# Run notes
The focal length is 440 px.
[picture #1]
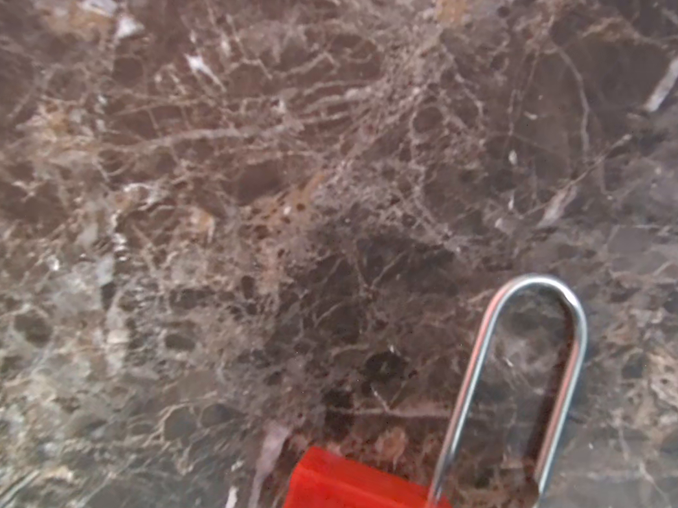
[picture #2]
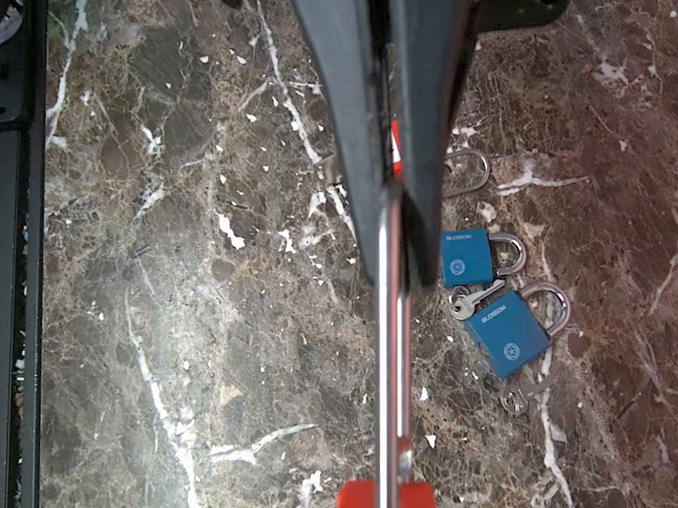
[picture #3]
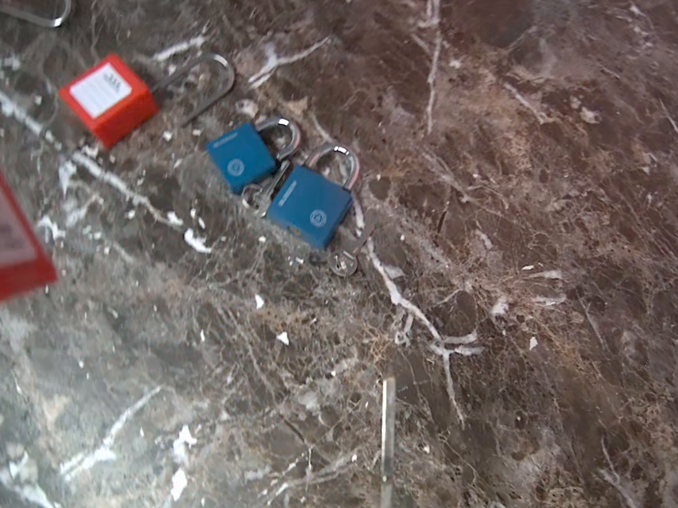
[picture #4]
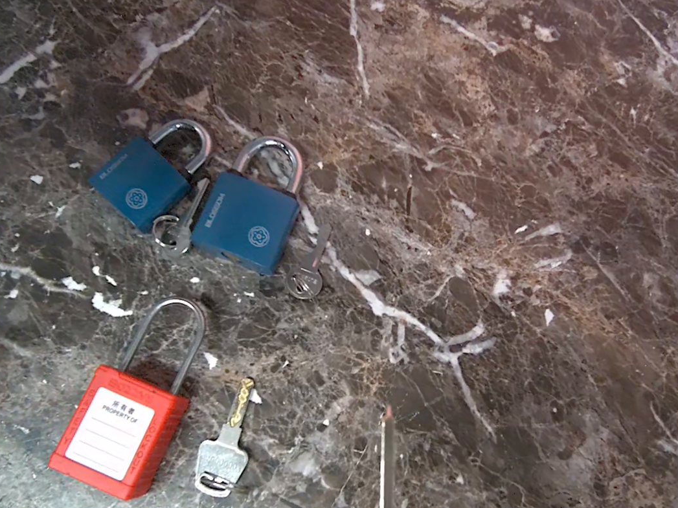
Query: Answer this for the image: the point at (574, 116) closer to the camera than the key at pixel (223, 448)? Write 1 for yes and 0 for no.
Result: 0
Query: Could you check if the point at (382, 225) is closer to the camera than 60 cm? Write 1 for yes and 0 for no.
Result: 1
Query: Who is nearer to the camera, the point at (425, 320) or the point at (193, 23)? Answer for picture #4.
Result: The point at (425, 320).
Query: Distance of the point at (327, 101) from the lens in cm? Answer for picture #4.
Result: Roughly 27.6 cm.
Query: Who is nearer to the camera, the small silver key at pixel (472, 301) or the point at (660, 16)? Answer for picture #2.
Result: The small silver key at pixel (472, 301).
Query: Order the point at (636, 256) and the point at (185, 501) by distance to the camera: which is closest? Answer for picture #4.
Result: The point at (185, 501).
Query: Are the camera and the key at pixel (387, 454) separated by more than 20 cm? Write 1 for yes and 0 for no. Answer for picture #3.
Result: 1
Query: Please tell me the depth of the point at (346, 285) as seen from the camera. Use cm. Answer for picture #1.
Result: Roughly 11.7 cm.
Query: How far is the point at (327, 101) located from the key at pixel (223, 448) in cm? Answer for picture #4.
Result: Roughly 19.1 cm.
